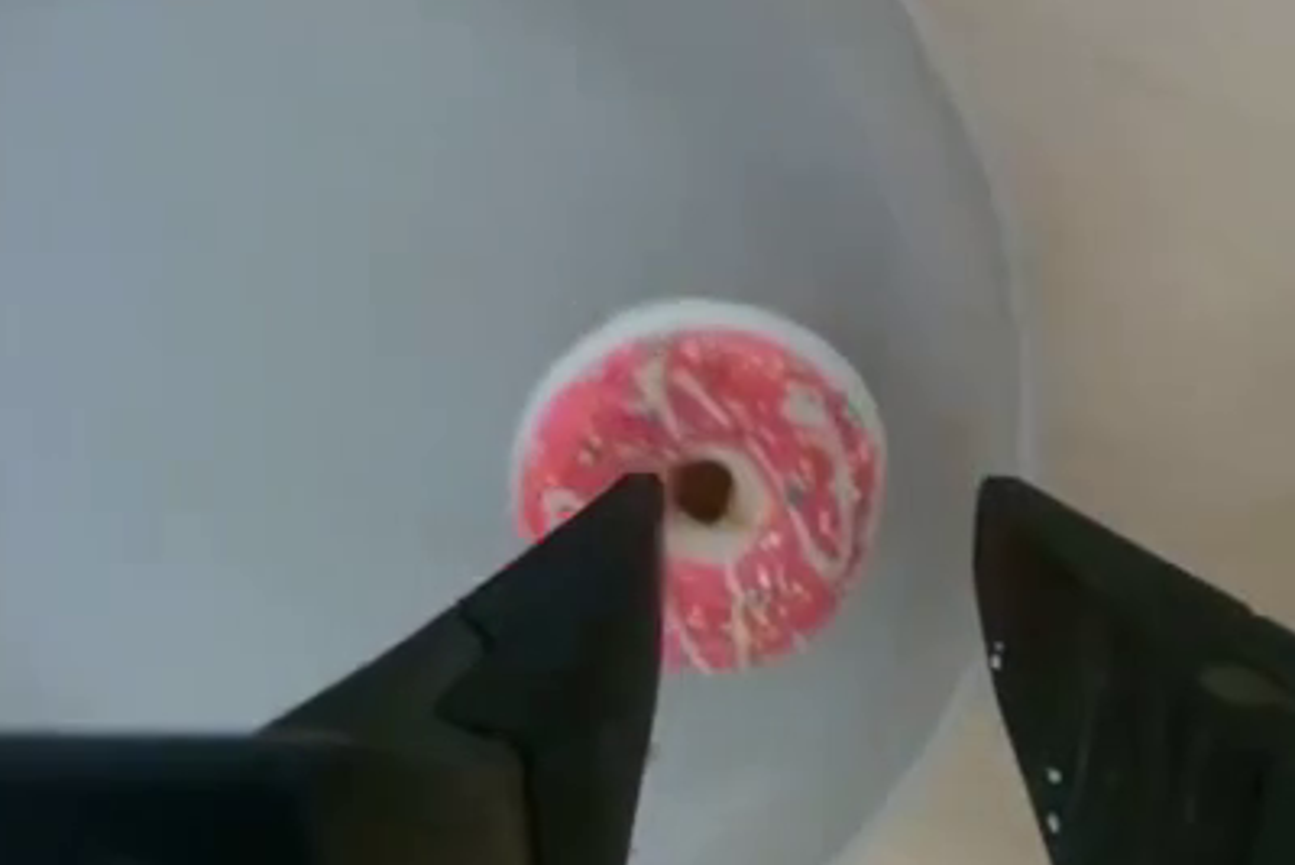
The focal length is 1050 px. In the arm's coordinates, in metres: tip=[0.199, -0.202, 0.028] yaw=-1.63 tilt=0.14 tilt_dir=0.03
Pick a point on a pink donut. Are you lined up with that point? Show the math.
Pink donut: pixel (707, 396)
Where the gripper would land: (815, 486)
Gap right in the picture ≈ -0.013 m
Gap up in the picture ≈ 0.011 m
Picture right, in the arm's axes = (cos(yaw), sin(yaw)) = (cos(-1.63), sin(-1.63)) = (-0.059, -0.998)
Picture up, in the arm's axes = (-sin(yaw), cos(yaw)) = (0.998, -0.059)
Move = gap right × picture right + gap up × picture up = -0.013 × (-0.059, -0.998) + 0.011 × (0.998, -0.059) = (0.012, 0.012) m
New position = tip + move = (0.199, -0.202) + (0.012, 0.012) = (0.211, -0.190) m
Length of the move = √(0.012² + 0.012²) = 0.017 m
Lined up (within 0.02 m)? 0.017 < 0.02, so yes
